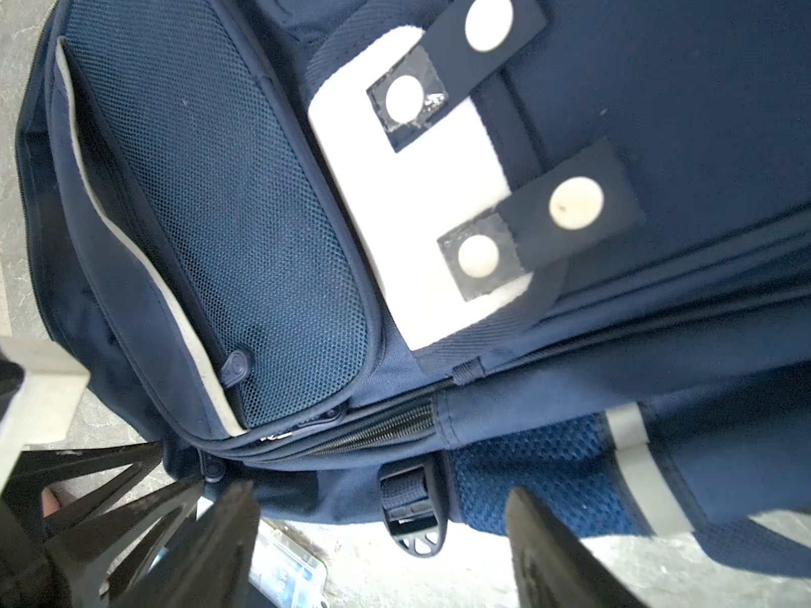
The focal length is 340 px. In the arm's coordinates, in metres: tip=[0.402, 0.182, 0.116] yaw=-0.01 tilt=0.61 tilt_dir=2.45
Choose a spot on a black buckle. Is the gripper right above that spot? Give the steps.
Black buckle: at (412, 484)
Spot straight below the gripper: (440, 422)
Error right in the picture ≈ -0.012 m
Error up in the picture ≈ -0.029 m
Picture right, in the arm's axes = (cos(yaw), sin(yaw)) = (cos(-0.01), sin(-0.01)) = (1.000, -0.010)
Picture up, in the arm's axes = (-sin(yaw), cos(yaw)) = (0.010, 1.000)
Move = error right × picture right + error up × picture up = -0.012 × (1.000, -0.010) + (-0.029) × (0.010, 1.000) = (-0.012, -0.029) m
Goal = tip + move = (0.402, 0.182) + (-0.012, -0.029) = (0.390, 0.153) m
Distance to move = √((-0.012)² + (-0.029)²) = 0.031 m
Lined up (within 0.02 m)? 0.031 ≥ 0.02, so no
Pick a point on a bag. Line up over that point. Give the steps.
Bag: at (433, 252)
Spot straight below the gripper: (440, 422)
Error right in the picture ≈ -0.002 m
Error up in the picture ≈ 0.064 m
Picture right, in the arm's axes = (cos(yaw), sin(yaw)) = (cos(-0.01), sin(-0.01)) = (1.000, -0.010)
Picture up, in the arm's axes = (-sin(yaw), cos(yaw)) = (0.010, 1.000)
Move = error right × picture right + error up × picture up = -0.002 × (1.000, -0.010) + 0.064 × (0.010, 1.000) = (-0.001, 0.064) m
Goal = tip + move = (0.402, 0.182) + (-0.001, 0.064) = (0.401, 0.246) m
Distance to move = √((-0.001)² + 0.064²) = 0.064 m
Already lined up (within 0.02 m)? 0.064 ≥ 0.02, so no
